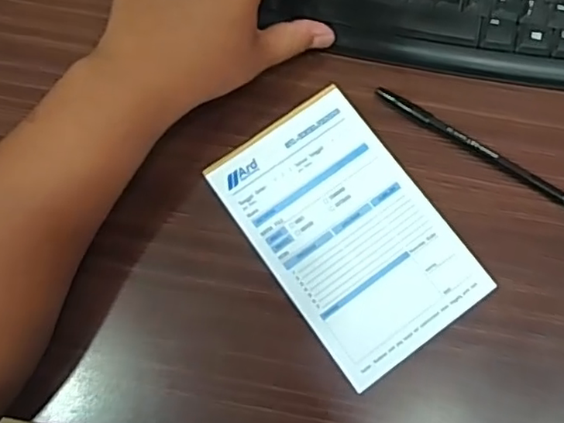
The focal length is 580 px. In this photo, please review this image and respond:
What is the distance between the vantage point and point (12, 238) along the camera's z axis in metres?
0.30

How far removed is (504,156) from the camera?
1.218ft

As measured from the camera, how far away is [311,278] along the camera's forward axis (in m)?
0.36

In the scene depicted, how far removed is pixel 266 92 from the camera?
1.291ft

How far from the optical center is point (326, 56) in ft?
1.30

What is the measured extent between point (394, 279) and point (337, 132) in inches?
4.02

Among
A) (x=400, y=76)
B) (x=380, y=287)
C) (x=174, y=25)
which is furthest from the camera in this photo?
(x=400, y=76)

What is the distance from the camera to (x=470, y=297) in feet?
1.15

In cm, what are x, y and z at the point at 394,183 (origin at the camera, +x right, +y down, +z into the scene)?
(7.2, -1.8, 37.0)

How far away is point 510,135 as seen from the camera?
0.37m

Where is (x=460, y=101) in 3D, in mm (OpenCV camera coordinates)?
(119, -74, 383)

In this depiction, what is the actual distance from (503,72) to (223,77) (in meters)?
0.19

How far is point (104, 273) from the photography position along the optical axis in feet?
1.21

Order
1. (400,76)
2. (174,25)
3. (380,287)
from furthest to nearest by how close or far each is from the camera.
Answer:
(400,76)
(380,287)
(174,25)

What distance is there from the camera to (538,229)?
1.164 ft

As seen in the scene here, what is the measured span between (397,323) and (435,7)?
21.2 centimetres

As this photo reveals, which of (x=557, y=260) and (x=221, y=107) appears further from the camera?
(x=221, y=107)

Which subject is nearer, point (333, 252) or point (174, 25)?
point (174, 25)

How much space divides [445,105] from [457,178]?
0.167 ft

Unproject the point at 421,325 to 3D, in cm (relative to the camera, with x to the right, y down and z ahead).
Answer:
(8.4, 6.9, 34.8)

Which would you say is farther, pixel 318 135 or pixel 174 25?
pixel 318 135

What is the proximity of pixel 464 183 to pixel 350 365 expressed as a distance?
0.14 meters

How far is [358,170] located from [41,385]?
23.2 centimetres
